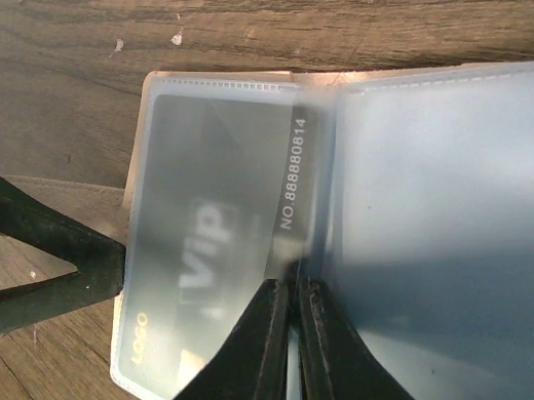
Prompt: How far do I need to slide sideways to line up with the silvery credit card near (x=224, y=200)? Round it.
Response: 0.02 meters left

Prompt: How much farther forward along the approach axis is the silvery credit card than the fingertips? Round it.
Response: 0.02 meters

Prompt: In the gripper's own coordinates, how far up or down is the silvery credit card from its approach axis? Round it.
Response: 0.02 meters up

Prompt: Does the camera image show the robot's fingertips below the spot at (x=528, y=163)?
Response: yes

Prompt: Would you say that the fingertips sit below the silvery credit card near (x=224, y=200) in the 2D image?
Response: yes

